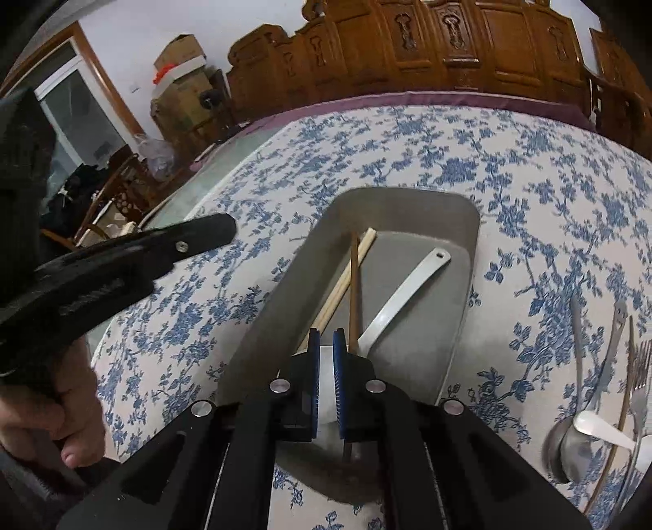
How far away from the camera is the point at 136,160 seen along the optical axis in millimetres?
982

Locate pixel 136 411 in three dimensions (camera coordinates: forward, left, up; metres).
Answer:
(0.212, 0.235, -0.171)

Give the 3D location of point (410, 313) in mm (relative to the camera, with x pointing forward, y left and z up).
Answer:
(180, -64, -29)

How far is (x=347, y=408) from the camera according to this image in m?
0.073

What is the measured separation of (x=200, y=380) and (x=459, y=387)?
22.7 centimetres

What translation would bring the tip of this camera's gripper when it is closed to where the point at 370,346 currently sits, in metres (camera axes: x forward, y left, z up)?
(0.036, -0.030, -0.012)

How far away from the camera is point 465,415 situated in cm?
6.1

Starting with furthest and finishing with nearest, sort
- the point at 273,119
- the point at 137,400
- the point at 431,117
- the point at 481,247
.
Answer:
the point at 273,119 → the point at 431,117 → the point at 137,400 → the point at 481,247

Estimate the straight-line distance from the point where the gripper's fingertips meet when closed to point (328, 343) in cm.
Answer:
6.4

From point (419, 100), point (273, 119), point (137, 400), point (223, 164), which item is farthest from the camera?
point (273, 119)

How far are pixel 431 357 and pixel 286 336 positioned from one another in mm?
108

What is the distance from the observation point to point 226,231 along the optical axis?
135mm

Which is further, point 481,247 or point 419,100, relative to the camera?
point 419,100

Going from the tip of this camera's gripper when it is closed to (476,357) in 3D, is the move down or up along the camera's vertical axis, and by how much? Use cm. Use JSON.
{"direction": "down", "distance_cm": 2.0}

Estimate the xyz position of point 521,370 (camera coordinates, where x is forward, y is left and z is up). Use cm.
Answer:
(12.2, -13.3, -6.5)

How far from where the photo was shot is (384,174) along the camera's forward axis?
0.302 meters

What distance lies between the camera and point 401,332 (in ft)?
0.569

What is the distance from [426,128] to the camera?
35.0cm

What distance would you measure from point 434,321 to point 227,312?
0.204m

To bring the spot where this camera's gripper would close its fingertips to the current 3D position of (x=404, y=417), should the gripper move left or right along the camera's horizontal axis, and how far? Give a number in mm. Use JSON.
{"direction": "right", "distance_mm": 22}

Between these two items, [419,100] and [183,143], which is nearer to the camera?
[419,100]

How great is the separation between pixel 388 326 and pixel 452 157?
251 mm

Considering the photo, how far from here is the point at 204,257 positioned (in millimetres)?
344

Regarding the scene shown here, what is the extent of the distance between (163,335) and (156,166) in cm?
164.3

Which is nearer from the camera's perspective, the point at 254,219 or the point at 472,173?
the point at 472,173

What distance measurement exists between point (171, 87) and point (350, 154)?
176.0 centimetres

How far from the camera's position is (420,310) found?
0.583 ft
